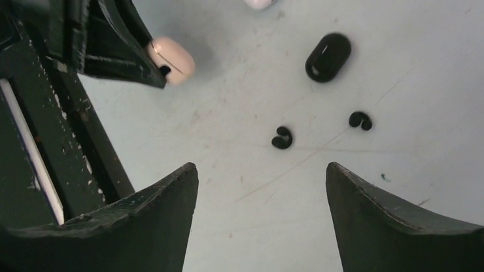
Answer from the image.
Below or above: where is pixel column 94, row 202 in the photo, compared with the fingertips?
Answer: below
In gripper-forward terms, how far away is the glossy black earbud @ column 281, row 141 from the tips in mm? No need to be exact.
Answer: 116
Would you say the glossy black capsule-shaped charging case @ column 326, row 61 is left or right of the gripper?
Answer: right
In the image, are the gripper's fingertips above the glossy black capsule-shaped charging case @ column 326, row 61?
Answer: nope
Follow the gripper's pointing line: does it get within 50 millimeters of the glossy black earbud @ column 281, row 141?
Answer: nope
